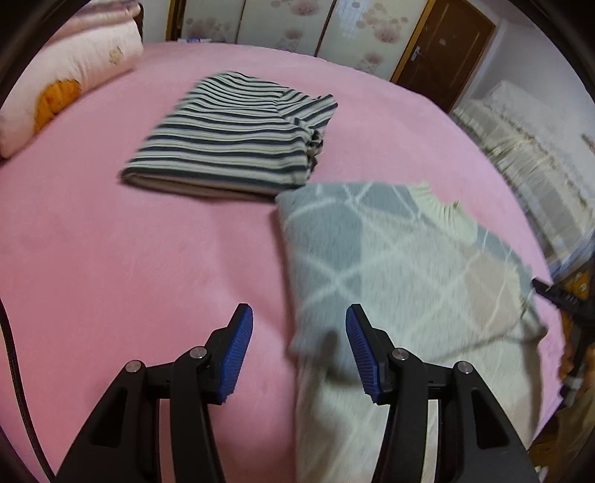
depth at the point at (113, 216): 17.8 cm
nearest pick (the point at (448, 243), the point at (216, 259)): the point at (216, 259)
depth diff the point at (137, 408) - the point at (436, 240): -18.3 cm
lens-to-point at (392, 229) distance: 22.1 cm
